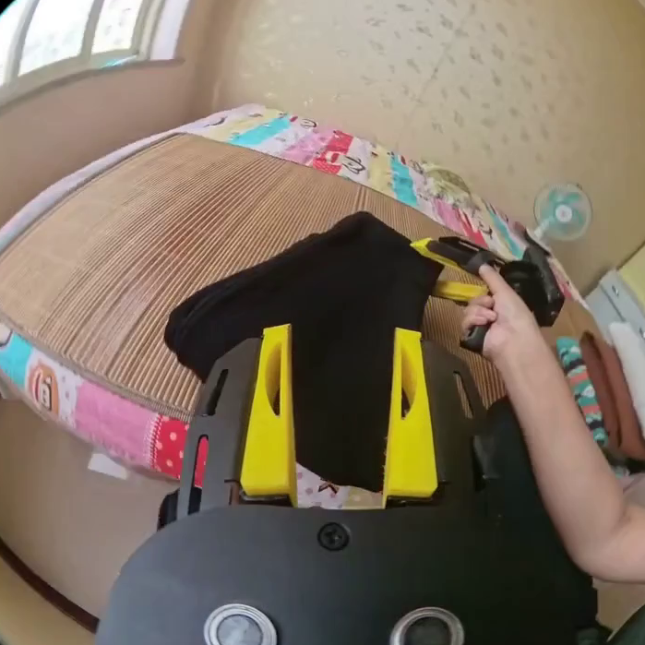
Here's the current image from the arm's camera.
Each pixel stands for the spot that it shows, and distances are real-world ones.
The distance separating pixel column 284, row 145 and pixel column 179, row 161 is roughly 460 millimeters.
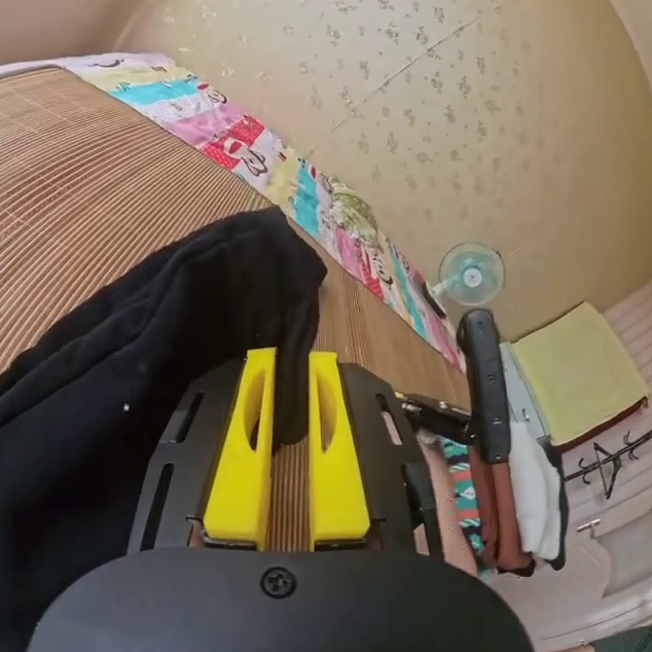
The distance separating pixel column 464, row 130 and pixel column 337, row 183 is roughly 752 millimeters.
